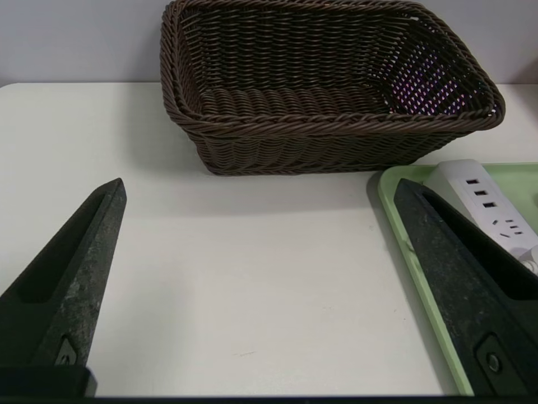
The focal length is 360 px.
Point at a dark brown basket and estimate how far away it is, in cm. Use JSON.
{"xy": [316, 86], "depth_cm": 45.7}
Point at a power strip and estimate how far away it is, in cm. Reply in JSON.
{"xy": [461, 181], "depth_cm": 34.2}
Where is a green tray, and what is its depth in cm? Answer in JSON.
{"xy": [530, 181], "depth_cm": 38.8}
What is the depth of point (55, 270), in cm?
8.0
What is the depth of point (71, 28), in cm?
40.7
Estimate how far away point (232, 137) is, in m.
0.287
